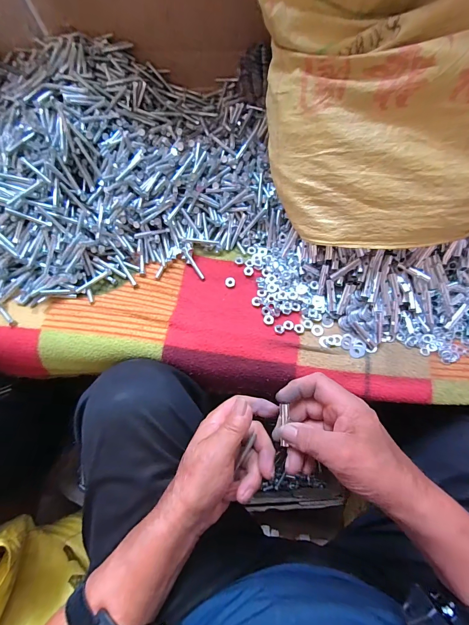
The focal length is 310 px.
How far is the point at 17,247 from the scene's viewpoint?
43.7cm

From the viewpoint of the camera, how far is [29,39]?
1.612 ft

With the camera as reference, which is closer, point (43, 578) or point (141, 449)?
point (141, 449)

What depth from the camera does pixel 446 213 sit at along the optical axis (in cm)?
36.5

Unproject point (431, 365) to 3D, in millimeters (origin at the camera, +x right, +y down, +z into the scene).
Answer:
(262, 70, 409)

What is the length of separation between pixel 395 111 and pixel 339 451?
1.177 feet

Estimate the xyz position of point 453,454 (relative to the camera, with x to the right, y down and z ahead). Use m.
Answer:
(0.281, 0.183, 0.396)

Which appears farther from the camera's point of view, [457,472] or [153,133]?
[153,133]

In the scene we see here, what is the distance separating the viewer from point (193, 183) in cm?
46.0

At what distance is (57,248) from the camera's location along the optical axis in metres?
0.45

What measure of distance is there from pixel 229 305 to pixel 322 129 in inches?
9.69

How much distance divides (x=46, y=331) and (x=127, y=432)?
0.703ft

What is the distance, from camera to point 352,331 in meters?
0.43

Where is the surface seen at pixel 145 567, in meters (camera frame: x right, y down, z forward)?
(-0.079, 0.224, 0.270)

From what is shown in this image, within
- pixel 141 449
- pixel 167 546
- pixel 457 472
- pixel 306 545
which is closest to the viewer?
pixel 167 546

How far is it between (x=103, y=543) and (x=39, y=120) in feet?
1.80

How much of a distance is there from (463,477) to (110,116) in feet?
2.25

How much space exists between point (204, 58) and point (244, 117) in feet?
0.39

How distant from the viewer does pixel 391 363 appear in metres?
0.41

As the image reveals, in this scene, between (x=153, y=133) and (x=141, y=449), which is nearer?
(x=141, y=449)

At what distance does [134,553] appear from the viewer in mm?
274

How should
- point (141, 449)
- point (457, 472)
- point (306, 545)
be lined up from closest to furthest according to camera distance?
point (141, 449) < point (457, 472) < point (306, 545)

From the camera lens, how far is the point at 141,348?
41.4 centimetres
